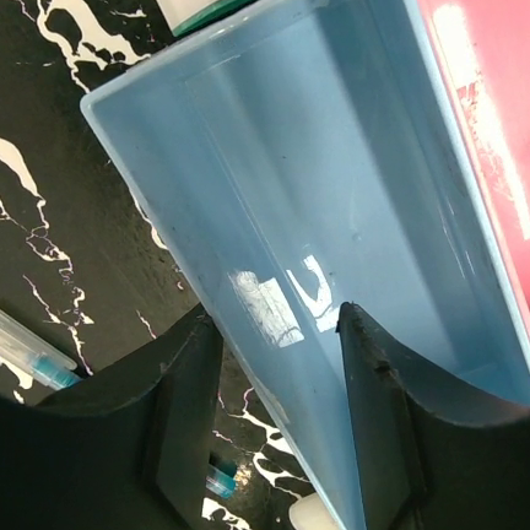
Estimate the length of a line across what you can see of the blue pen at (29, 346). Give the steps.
True size ~ 1.5 cm
Edges: (16, 366), (37, 335)
Apparent size = sqrt((37 - 16)**2 + (366 - 335)**2) = 37 px
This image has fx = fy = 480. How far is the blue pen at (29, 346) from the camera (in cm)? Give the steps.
Depth = focal length * true size / apparent size = 480 * 1.5 / 37 = 19.5 cm
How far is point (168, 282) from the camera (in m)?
0.201
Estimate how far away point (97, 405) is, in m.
0.066
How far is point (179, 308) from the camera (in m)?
0.205
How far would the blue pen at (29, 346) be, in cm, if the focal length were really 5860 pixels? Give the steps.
Depth = focal length * true size / apparent size = 5860 * 1.5 / 37 = 237.6 cm
